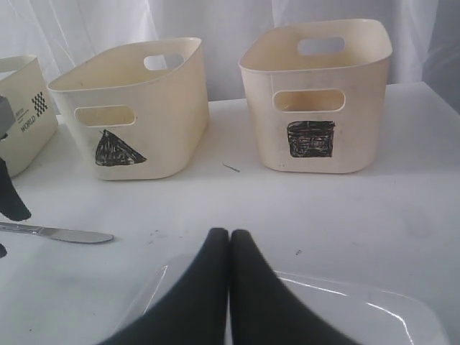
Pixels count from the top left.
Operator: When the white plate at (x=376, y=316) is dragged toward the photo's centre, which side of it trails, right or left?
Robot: right
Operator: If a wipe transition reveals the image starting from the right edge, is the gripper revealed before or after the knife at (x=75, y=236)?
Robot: before
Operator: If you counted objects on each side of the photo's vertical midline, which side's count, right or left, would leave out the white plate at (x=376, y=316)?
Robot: left
